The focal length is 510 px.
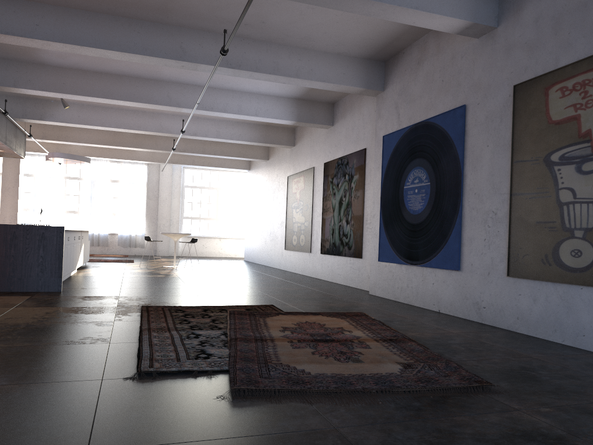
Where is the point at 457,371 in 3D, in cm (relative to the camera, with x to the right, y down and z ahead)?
(97, 96, 357)

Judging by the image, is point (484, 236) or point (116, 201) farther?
point (116, 201)

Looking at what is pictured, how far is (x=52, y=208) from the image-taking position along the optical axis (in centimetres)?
1980

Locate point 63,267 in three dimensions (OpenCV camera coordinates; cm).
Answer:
(-430, 57, 867)

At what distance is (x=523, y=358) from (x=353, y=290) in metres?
5.34

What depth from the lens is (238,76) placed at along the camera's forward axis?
819 cm

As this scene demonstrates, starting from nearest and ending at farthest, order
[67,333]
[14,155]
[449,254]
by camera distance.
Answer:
[67,333], [449,254], [14,155]

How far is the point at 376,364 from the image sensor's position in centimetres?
367

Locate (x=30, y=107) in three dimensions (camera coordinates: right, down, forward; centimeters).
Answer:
(-676, -296, 1203)

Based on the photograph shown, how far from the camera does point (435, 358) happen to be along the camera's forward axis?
3.90 meters

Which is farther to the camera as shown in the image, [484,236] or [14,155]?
[14,155]

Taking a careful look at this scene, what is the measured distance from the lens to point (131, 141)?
15500mm

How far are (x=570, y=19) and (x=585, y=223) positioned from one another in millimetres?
2010

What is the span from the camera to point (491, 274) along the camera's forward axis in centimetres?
593

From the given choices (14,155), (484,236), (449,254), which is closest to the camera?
(484,236)

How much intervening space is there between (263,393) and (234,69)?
606cm

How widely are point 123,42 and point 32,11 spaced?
1.18 meters

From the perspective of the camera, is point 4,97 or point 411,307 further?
point 4,97

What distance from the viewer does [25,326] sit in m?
4.76

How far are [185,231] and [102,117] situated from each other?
9.62 meters

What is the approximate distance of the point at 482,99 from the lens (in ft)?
20.4

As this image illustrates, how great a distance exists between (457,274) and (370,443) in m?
4.52

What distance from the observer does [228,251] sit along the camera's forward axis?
22289 millimetres
